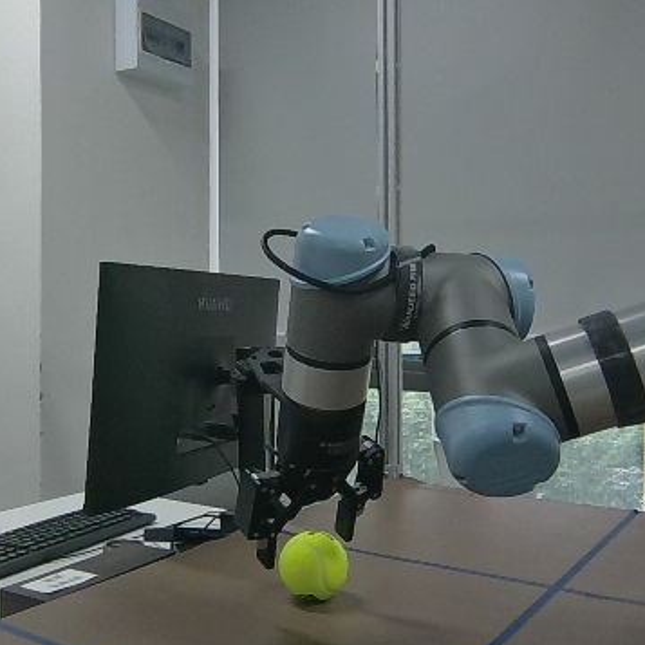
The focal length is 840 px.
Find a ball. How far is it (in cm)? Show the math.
Position in the image: (315, 560)
Endpoints: (312, 532), (312, 598)
Apparent size = 598 - 532 = 66 px
Physical size ~ 6.3 cm
Depth = focal length * physical size / apparent size = 840 * 6.3 / 66 = 80.2 cm
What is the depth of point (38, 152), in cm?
235.4
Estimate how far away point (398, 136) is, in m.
1.418
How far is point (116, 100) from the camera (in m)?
2.612
